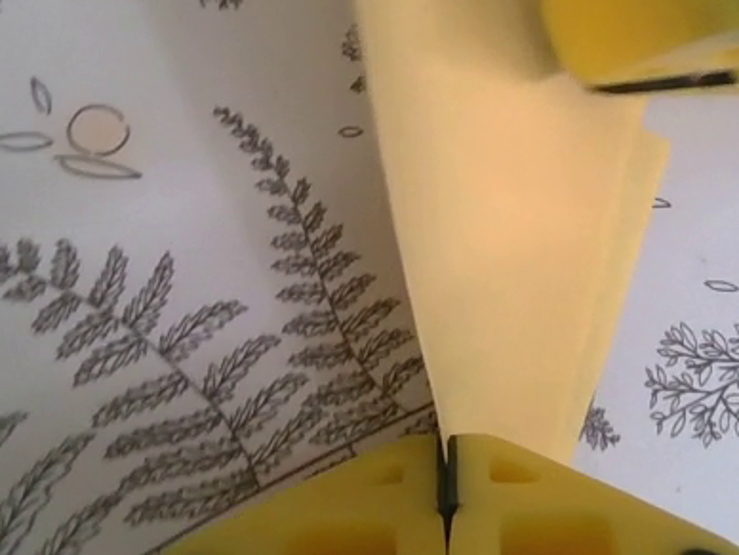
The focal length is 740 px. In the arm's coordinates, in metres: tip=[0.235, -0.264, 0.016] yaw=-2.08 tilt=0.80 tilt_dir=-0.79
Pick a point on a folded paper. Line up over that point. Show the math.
Folded paper: pixel (484, 237)
Going straight down, the gripper lands at: (439, 470)
Offset right in the image ≈ 0.007 m
Offset up in the image ≈ 0.031 m
Image right, in the arm's axes = (cos(yaw), sin(yaw)) = (cos(-2.08), sin(-2.08)) = (-0.487, -0.873)
Image up, in the arm's axes = (-sin(yaw), cos(yaw)) = (0.873, -0.487)
Move = offset right * image right + offset up * image up = 0.007 * (-0.487, -0.873) + 0.031 * (0.873, -0.487) = (0.024, -0.021) m
New position = tip + move = (0.235, -0.264) + (0.024, -0.021) = (0.259, -0.285) m
Distance to move = sqrt(0.024^2 + (-0.021)^2) = 0.032 m
Already lined up (within 0.02 m)? 0.032 >= 0.02, so no
